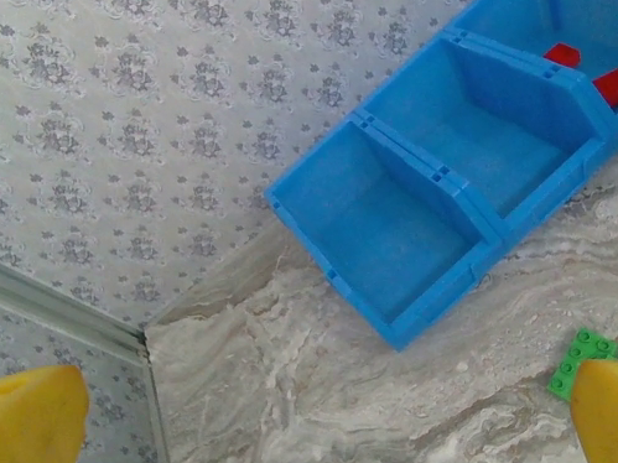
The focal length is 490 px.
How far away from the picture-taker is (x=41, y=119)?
1.792ft

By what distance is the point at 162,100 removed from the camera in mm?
586

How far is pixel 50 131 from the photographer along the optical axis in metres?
0.558

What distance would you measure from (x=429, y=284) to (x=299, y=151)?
281mm

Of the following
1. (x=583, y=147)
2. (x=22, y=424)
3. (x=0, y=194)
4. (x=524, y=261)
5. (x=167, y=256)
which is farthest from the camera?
(x=167, y=256)

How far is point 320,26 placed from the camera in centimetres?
60.4

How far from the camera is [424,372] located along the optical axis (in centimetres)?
50.5

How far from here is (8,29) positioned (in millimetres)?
481

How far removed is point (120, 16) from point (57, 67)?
3.47 inches

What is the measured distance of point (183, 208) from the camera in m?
0.691

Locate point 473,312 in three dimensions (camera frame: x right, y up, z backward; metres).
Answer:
(0.173, -0.085, -0.509)

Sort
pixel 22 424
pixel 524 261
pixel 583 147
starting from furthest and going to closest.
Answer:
pixel 524 261, pixel 583 147, pixel 22 424

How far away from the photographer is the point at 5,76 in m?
0.506

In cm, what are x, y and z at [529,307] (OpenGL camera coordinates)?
(22.0, -7.6, -48.2)

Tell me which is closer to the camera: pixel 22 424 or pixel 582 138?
pixel 22 424

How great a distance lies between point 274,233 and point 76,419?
0.635 metres

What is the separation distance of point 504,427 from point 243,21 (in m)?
0.511

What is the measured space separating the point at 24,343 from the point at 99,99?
0.322 metres

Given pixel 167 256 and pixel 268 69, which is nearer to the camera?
pixel 268 69

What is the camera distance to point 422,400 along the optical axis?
0.491 meters

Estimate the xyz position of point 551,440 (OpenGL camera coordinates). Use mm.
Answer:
(208, -179, -418)

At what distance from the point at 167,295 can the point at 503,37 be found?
620 millimetres

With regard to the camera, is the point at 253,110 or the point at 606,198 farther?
the point at 253,110
